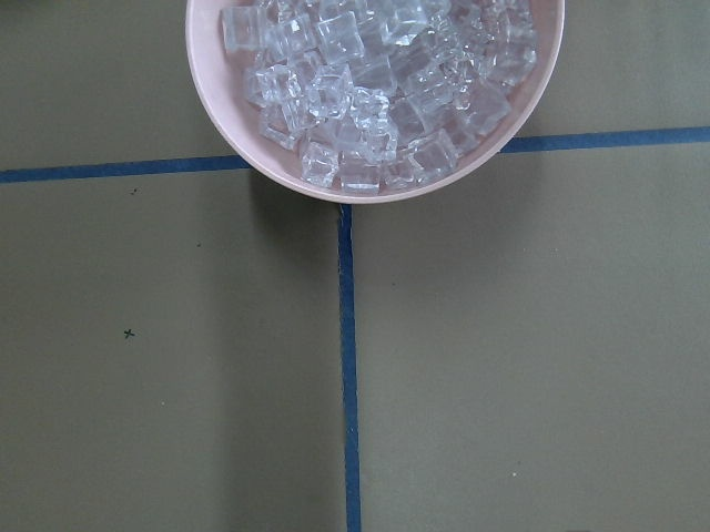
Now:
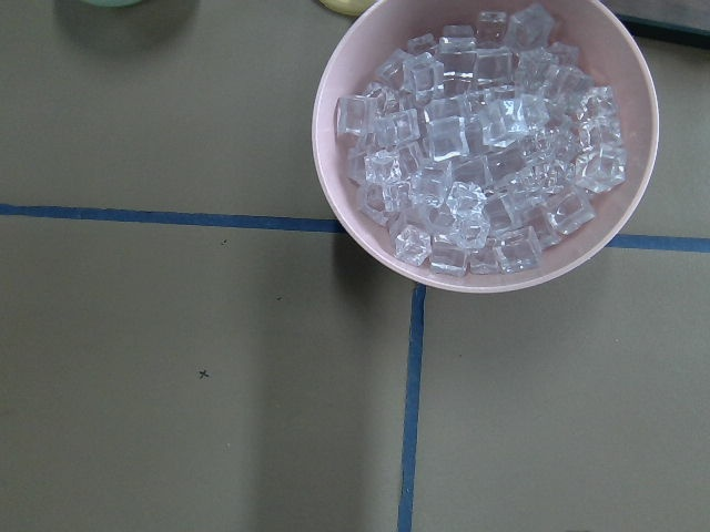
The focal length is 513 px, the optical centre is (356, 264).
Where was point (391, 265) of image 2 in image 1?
[290, 184]
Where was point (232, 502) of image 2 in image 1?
[173, 462]
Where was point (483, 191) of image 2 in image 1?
[387, 95]
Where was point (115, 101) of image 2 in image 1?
[3, 53]
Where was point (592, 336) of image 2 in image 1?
[530, 247]
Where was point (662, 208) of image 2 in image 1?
[594, 103]
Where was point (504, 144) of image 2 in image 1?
[406, 41]
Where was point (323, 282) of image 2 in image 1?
[242, 222]
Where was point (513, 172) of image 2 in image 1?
[417, 70]
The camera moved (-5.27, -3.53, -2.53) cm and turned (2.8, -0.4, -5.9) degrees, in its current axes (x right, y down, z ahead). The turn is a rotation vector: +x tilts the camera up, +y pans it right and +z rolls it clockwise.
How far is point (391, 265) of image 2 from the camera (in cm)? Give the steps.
In image 1: (290, 184)
Lens distortion: small
With the camera's turn undone = (290, 184) rotated by (-2.8, 0.4, 5.9) degrees = (301, 203)
Parallax in x = 301 − 391 = -90 px
Pixels from centre = 301 − 356 = -55 px
Depth = (focal length × move right − pixels from centre × move ahead) / parallax = (513 × (-5.27) − (-55) × (-2.53)) / (-90) = (-2703.51 − 139.15) / (-90) = -2842.66 / (-90) = 31.6 cm
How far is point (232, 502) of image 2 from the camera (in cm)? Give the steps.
In image 1: (173, 462)
Lens distortion: small
With the camera's turn undone = (173, 462) rotated by (-2.8, 0.4, 5.9) degrees = (153, 471)
Parallax in x = 153 − 232 = -79 px
Pixels from centre = 153 − 356 = -203 px
Depth = (focal length × move right − pixels from centre × move ahead) / parallax = (513 × (-5.27) − (-203) × (-2.53)) / (-79) = (-2703.51 − 513.59) / (-79) = -3217.1 / (-79) = 40.7 cm
